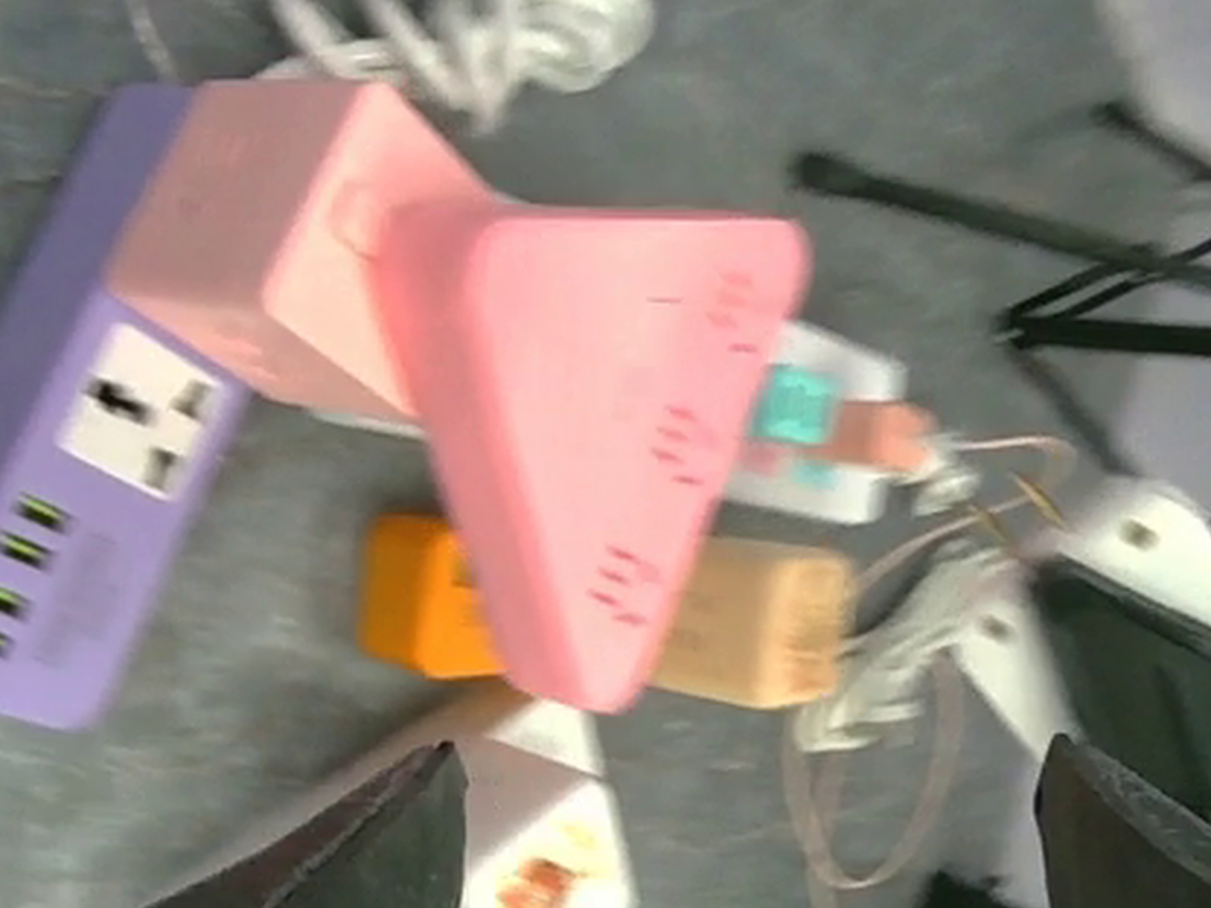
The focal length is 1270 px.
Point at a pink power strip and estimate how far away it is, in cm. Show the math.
Pixel: (592, 339)
Edges: (574, 704), (596, 213)
Size in the image = √((596 − 574)² + (704 − 213)²) = 491 px
Physical size ≈ 12.3 cm
Depth = focal length × physical size / size in the image = 1270 × 12.3 / 491 = 31.8 cm
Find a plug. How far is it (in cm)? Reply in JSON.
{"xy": [18, 563], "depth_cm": 28.7}
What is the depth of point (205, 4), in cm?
33.1
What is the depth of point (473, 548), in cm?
31.5
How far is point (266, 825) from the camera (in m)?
0.394
